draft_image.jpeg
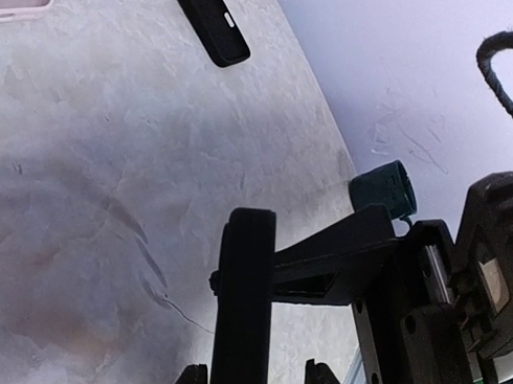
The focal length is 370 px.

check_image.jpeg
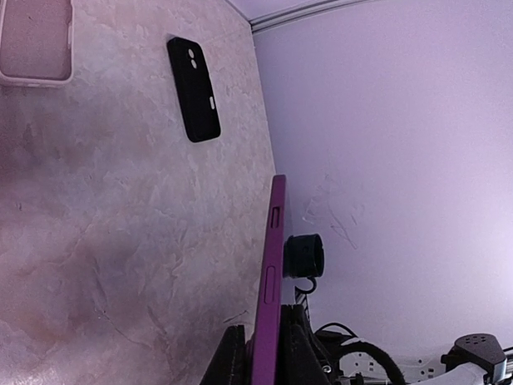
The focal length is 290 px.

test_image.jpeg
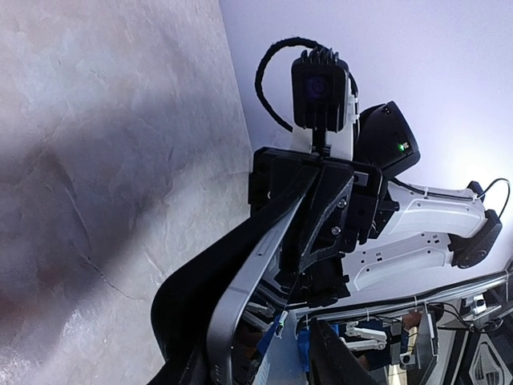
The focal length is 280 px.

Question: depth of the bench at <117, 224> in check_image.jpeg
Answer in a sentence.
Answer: It's 25.3 centimeters away.

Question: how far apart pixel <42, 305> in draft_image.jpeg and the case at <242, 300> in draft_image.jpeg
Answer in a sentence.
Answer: I get 12.1 centimeters.

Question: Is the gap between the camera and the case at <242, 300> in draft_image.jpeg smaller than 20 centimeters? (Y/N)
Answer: Y

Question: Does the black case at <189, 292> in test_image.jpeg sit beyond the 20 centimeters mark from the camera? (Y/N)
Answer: N

